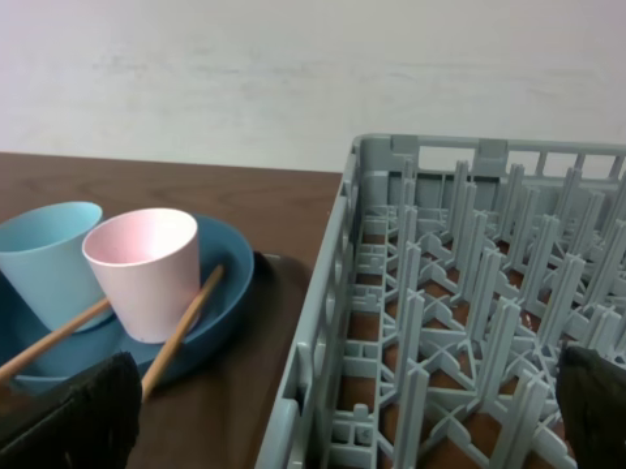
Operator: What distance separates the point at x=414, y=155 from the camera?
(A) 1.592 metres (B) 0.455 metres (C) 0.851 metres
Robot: B
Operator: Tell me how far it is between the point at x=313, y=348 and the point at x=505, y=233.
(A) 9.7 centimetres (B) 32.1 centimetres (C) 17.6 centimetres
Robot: B
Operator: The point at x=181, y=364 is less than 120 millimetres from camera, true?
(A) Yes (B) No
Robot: B
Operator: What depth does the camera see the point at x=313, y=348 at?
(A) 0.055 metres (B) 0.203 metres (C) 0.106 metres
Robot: B
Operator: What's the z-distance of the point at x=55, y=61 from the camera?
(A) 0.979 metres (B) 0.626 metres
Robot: B
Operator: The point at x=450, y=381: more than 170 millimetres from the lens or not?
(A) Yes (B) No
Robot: A
